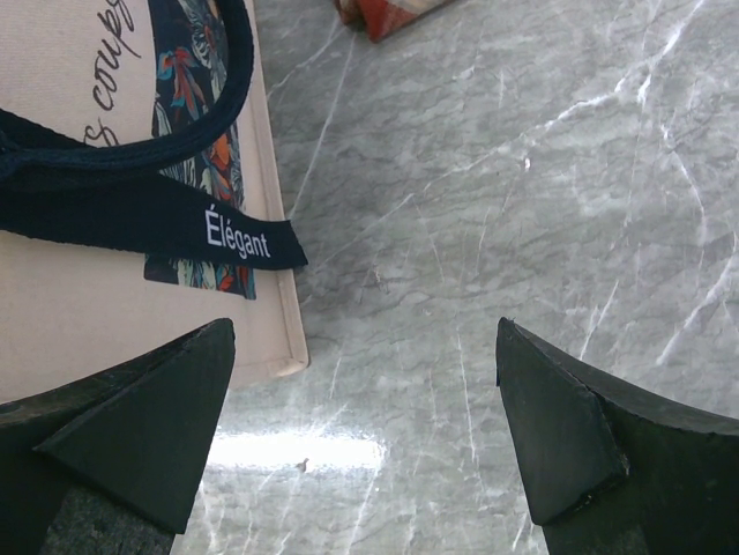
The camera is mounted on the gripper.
Must the end effector translate rightward to align with the cream canvas bag at pixel column 86, row 66? Reply YES or NO. Answer: NO
If the hand keeps moving straight where it points, how far until the fingertips are level with the cream canvas bag at pixel column 86, row 66? Answer in a sentence. Answer: Along the tool axis, the cream canvas bag at pixel column 86, row 66 sits beyond the tool tip by 89 millimetres.
